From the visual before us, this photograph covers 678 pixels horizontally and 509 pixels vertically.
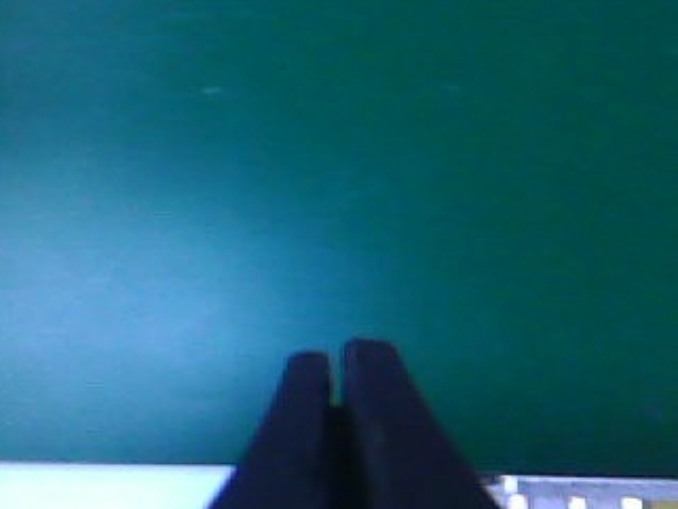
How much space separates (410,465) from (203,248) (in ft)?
0.586

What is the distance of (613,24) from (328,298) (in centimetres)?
10.7

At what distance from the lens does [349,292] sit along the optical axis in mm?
263

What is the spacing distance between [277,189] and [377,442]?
0.580 feet

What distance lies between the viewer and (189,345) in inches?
10.17

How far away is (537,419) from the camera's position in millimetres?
260

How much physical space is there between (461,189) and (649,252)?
5.0 centimetres

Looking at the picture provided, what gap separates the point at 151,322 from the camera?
0.849ft

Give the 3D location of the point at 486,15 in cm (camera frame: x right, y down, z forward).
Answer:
(4.0, -6.4, 27.6)

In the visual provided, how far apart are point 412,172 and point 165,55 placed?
0.072m

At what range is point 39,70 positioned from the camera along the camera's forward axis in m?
0.267

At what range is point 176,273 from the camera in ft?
0.856

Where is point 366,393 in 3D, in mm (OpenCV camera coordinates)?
(3, 13, 102)

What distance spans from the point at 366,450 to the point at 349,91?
18.7cm

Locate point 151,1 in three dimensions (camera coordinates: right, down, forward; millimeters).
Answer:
(-50, -67, 271)

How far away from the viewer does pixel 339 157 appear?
0.268 meters

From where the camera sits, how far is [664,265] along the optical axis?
268mm

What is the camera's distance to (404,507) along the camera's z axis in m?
0.083
